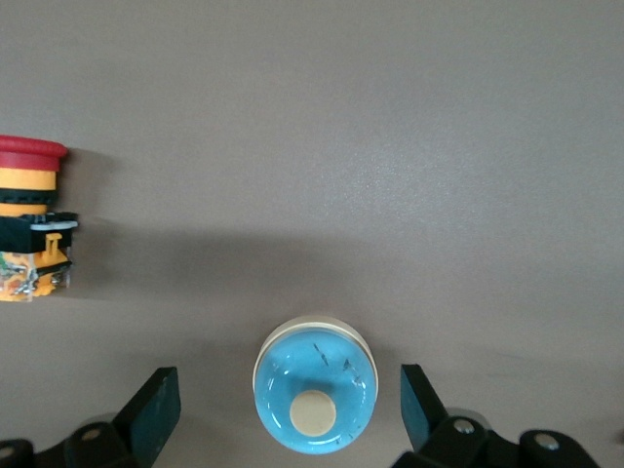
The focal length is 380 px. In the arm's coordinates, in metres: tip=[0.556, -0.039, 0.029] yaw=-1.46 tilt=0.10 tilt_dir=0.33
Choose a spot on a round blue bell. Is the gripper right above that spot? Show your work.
Round blue bell: pixel (316, 384)
Spot straight below the gripper: (289, 370)
Error right in the image ≈ 0.011 m
Error up in the image ≈ -0.005 m
Image right, in the arm's axes = (cos(yaw), sin(yaw)) = (cos(-1.46), sin(-1.46)) = (0.111, -0.994)
Image up, in the arm's axes = (-sin(yaw), cos(yaw)) = (0.994, 0.111)
Move = error right × image right + error up × image up = 0.011 × (0.111, -0.994) + (-0.005) × (0.994, 0.111) = (-0.004, -0.011) m
Goal = tip + move = (0.556, -0.039) + (-0.004, -0.011) = (0.552, -0.050) m
Length of the move = √((-0.004)² + (-0.011)²) = 0.012 m
Lined up (within 0.02 m)? 0.012 < 0.02, so yes
